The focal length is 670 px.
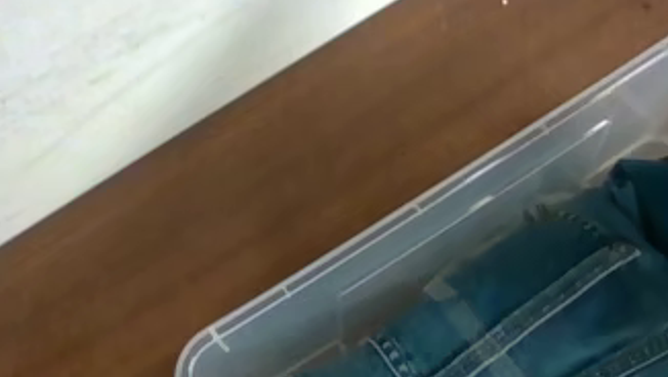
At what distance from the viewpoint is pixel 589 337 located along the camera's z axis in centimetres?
35.0

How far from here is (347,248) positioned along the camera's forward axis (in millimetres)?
347

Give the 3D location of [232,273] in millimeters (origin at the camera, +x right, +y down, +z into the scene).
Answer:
(-76, 63, 486)

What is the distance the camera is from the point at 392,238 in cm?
35.9

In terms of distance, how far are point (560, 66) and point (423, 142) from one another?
0.122m

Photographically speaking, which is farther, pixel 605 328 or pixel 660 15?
pixel 660 15

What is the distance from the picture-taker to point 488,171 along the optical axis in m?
0.362

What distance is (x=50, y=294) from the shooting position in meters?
0.486

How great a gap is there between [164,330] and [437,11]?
0.335m

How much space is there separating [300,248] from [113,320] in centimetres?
14.9

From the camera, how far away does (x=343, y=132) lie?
52.7 centimetres

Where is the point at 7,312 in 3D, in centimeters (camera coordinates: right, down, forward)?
(-25.0, 9.4, 48.2)

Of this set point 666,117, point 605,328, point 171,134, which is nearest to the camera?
point 605,328

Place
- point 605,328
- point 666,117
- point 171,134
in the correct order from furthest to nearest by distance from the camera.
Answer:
point 171,134
point 666,117
point 605,328

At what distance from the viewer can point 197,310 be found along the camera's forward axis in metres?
0.476

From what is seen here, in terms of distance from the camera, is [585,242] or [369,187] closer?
[585,242]

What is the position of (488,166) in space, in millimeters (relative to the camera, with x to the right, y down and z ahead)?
(80, -11, 362)

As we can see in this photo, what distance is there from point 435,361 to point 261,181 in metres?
0.218

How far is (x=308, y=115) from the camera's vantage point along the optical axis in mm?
534

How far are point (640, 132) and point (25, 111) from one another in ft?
1.337

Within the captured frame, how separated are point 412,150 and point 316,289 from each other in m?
0.195

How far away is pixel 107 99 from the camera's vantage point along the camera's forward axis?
0.453 metres
